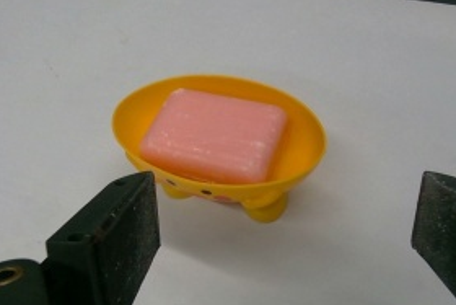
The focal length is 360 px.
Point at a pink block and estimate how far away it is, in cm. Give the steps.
Position in the image: (210, 141)
Edges: (152, 127), (275, 149)
Size in the image = sqrt((275 - 152)^2 + (149 - 127)^2) = 125 px
Actual size ≈ 7.2 cm
Depth = focal length * actual size / size in the image = 360 * 7.2 / 125 = 20.7 cm
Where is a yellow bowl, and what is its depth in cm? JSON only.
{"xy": [263, 198], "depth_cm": 18.8}
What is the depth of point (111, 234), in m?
0.072
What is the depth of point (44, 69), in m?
0.331
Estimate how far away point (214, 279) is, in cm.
21.0
